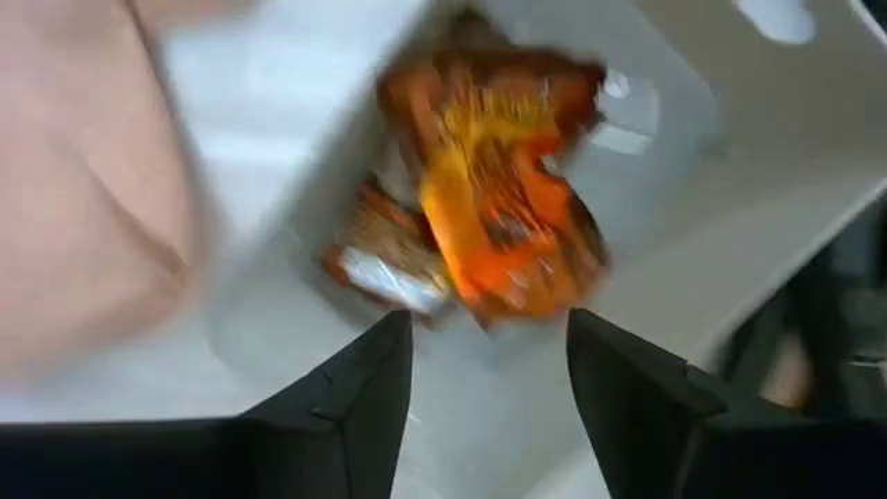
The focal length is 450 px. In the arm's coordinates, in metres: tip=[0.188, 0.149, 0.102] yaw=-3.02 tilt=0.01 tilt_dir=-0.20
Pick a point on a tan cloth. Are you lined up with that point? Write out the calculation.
Tan cloth: at (100, 241)
Spot straight below the gripper: (482, 239)
Gap right in the image ≈ -0.169 m
Gap up in the image ≈ -0.010 m
Image right, in the arm's axes = (cos(yaw), sin(yaw)) = (cos(-3.02), sin(-3.02)) = (-0.993, -0.121)
Image up, in the arm's axes = (-sin(yaw), cos(yaw)) = (0.121, -0.993)
Move = gap right × image right + gap up × image up = -0.169 × (-0.993, -0.121) + (-0.010) × (0.121, -0.993) = (0.167, 0.030) m
New position = tip + move = (0.188, 0.149) + (0.167, 0.030) = (0.355, 0.179) m
Length of the move = √(0.167² + 0.030²) = 0.170 m
Lined up (within 0.02 m)? 0.170 ≥ 0.02, so no
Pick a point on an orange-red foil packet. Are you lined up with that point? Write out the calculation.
Orange-red foil packet: at (491, 110)
Spot straight below the gripper: (482, 239)
Gap right in the image ≈ 0.002 m
Gap up in the image ≈ 0.047 m
Image right, in the arm's axes = (cos(yaw), sin(yaw)) = (cos(-3.02), sin(-3.02)) = (-0.993, -0.121)
Image up, in the arm's axes = (-sin(yaw), cos(yaw)) = (0.121, -0.993)
Move = gap right × image right + gap up × image up = 0.002 × (-0.993, -0.121) + 0.047 × (0.121, -0.993) = (0.004, -0.047) m
New position = tip + move = (0.188, 0.149) + (0.004, -0.047) = (0.192, 0.102) m
Length of the move = √(0.004² + (-0.047)²) = 0.047 m
Lined up (within 0.02 m)? 0.047 ≥ 0.02, so no
